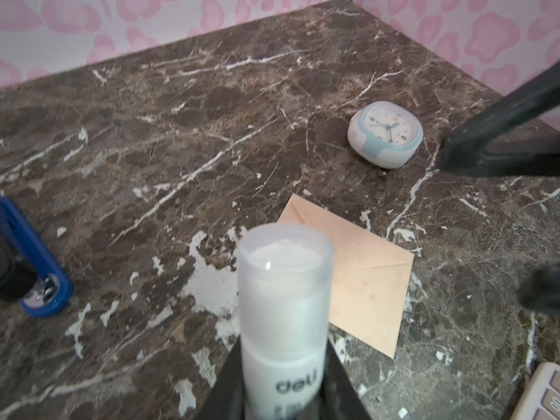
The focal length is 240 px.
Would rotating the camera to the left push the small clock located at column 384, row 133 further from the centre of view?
yes

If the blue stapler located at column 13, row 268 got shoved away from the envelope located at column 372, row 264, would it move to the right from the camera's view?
no

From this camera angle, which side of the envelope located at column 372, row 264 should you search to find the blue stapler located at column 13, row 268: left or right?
left

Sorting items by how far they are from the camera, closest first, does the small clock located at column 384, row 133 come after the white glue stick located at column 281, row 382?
yes

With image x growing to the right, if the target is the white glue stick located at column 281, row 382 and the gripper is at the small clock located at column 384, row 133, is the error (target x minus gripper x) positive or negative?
negative

